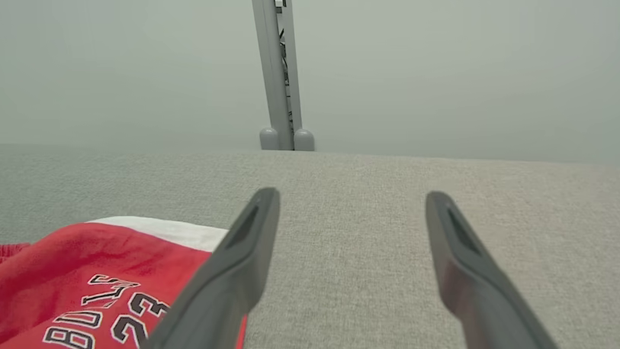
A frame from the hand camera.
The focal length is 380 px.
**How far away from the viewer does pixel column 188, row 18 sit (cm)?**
65.5 centimetres or so.

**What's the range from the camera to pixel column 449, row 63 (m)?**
That's 0.595 metres.

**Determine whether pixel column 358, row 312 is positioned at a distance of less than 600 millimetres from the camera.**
yes

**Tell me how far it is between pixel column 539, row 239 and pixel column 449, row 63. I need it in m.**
About 0.403 metres.

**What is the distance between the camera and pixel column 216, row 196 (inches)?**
I'd estimate 13.8 inches.

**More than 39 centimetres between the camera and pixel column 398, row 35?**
yes

